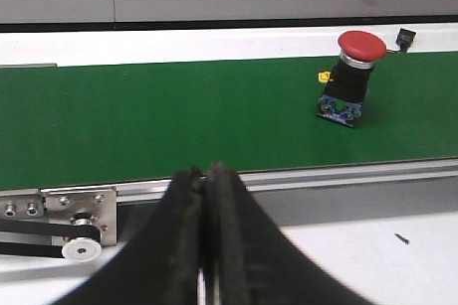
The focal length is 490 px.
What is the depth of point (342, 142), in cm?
40.9
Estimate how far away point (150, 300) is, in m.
0.06
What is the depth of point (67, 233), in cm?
34.9
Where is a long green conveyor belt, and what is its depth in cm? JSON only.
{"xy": [36, 127], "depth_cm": 40.0}
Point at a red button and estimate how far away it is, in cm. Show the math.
Pixel: (360, 45)
Endpoints: (340, 46), (385, 46)
Apparent size = 385 - 340 = 45 px
Real size ≈ 3.8 cm
Distance = focal length * real size / apparent size = 490 * 3.8 / 45 = 41.4 cm
